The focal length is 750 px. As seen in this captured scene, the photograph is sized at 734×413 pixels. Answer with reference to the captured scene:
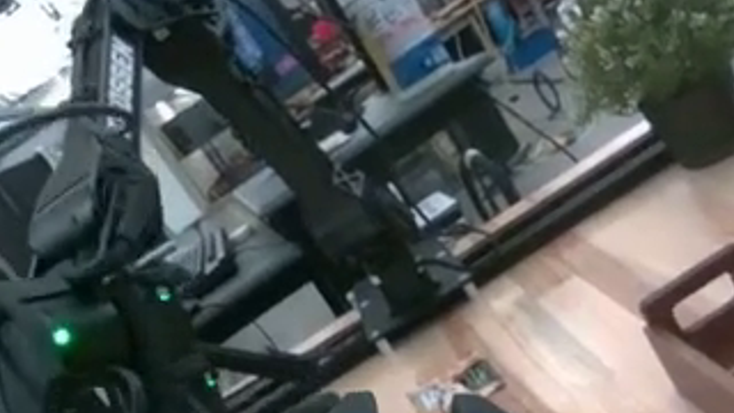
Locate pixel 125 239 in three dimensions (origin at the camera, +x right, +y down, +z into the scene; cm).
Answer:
(-13.7, 1.9, 42.0)

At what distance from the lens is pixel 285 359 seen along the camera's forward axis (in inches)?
30.97

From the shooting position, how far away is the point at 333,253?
75.3 centimetres

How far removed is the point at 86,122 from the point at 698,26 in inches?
19.62

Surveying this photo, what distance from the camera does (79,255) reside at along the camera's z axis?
0.427 meters

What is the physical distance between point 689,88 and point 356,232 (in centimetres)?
33.1

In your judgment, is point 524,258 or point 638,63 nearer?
point 638,63

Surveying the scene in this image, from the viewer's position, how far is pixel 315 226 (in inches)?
29.10

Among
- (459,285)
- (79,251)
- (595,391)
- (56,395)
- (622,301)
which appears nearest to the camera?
(56,395)

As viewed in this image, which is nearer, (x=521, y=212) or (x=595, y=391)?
(x=595, y=391)

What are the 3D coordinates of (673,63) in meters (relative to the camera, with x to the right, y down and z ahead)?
(0.262, -0.121, 0.666)

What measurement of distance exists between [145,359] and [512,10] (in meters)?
3.994

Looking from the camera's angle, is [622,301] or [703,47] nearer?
[622,301]

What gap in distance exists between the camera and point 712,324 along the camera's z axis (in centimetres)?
44.4

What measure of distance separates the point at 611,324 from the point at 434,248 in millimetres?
299

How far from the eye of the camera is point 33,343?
36.4 centimetres

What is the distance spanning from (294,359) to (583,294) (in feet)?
1.033

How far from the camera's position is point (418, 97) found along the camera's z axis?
1246 millimetres

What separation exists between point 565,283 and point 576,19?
244 millimetres

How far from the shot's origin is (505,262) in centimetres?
79.1

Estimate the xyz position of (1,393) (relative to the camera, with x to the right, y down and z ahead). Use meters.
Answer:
(-0.192, 0.097, 0.374)

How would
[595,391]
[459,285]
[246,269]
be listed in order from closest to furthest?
1. [595,391]
2. [459,285]
3. [246,269]

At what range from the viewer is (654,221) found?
0.691m
